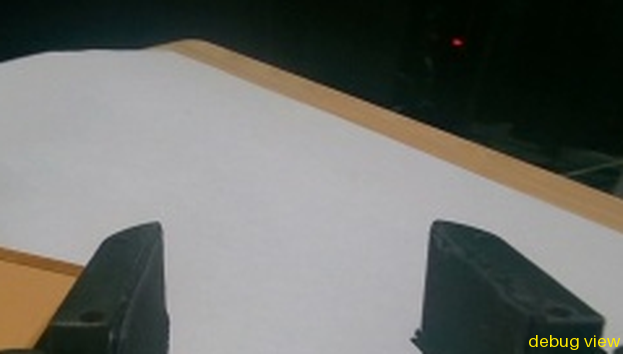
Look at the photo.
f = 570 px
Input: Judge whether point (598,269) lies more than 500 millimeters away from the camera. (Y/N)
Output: N
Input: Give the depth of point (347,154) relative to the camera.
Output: 450 millimeters
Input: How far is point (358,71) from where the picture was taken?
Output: 1693 millimeters
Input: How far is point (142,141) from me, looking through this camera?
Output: 426 millimeters
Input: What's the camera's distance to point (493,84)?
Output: 2005 millimeters
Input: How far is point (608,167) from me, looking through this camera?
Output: 2014 millimeters
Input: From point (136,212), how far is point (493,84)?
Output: 1836 millimeters
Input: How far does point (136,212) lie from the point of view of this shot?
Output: 345 millimeters
